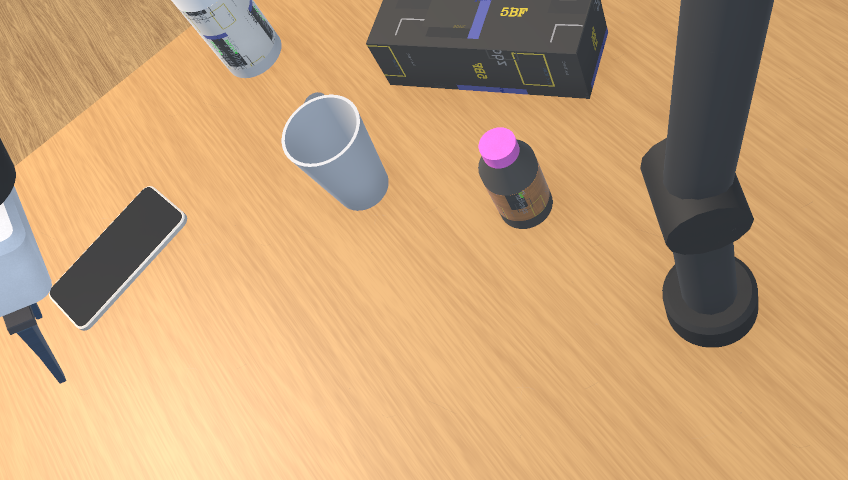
The distance between the lens and the box at pixel (491, 45) is 80.4 cm.
The cup at pixel (326, 139) is at a depth of 83.6 cm.
In the depth comparison of the bottle at pixel (514, 179) and the phone at pixel (117, 257), the closer one is the bottle.
